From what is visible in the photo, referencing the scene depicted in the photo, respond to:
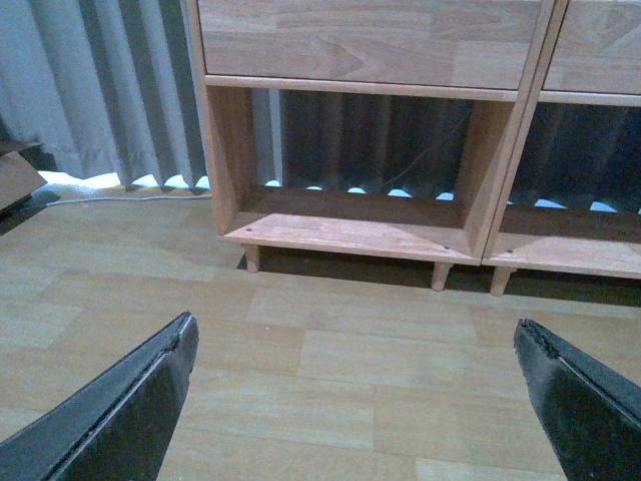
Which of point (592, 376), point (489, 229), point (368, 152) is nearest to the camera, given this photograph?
point (592, 376)

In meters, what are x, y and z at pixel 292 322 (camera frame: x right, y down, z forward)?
(-0.058, 0.167, 0.873)

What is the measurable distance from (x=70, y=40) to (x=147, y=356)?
53.12 inches

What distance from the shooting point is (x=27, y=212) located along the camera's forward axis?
1.26 meters

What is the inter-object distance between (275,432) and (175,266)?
54.8cm

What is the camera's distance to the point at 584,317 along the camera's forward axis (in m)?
0.91

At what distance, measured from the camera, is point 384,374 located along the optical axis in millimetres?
762

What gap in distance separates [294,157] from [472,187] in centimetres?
50.1

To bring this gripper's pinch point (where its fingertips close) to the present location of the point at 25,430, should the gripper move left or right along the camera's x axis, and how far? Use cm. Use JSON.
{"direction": "left", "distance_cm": 5.5}

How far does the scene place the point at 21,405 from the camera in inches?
27.03

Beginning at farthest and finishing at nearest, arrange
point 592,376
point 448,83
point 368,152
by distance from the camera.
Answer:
1. point 368,152
2. point 448,83
3. point 592,376

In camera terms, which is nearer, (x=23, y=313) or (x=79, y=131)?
(x=23, y=313)

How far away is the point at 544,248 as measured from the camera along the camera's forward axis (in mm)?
906

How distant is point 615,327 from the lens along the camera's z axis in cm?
88.0

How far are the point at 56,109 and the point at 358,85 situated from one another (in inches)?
39.68

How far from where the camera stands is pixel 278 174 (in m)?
1.19

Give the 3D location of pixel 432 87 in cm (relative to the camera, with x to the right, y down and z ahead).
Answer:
(19.7, -27.6, 69.6)

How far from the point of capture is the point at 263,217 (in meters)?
1.01

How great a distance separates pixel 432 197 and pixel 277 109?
0.50 meters

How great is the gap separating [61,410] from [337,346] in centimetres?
77.8

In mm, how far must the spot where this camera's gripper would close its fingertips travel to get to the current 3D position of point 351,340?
755

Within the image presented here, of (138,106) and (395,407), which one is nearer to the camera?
(395,407)

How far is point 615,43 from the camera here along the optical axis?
0.63 metres

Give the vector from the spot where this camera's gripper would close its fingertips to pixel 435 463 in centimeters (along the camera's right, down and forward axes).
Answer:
(17.1, 31.8, 51.7)

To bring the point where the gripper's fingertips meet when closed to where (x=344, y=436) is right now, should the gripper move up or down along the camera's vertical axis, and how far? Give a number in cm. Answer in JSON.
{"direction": "down", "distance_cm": 29.3}

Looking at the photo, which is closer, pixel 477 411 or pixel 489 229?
pixel 477 411

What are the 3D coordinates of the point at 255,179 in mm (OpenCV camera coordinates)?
(-176, -181, 1103)
